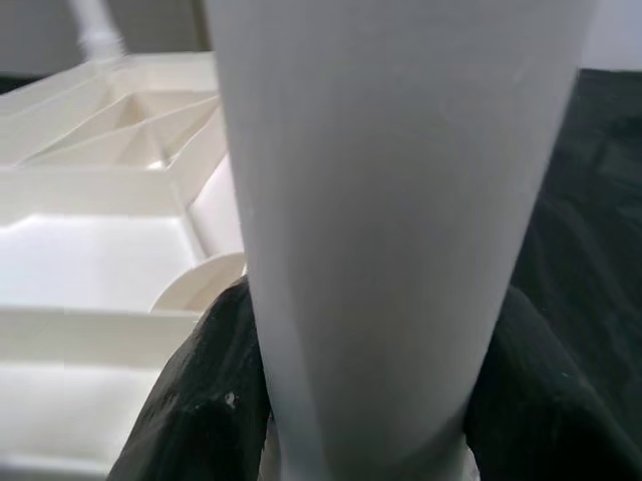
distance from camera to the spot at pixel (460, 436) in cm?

6.7 centimetres

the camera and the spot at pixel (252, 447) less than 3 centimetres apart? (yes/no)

No

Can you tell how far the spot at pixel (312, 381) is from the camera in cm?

5.8 centimetres

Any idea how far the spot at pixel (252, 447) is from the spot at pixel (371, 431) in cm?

1.8 centimetres

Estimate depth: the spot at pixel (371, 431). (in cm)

6.0 centimetres

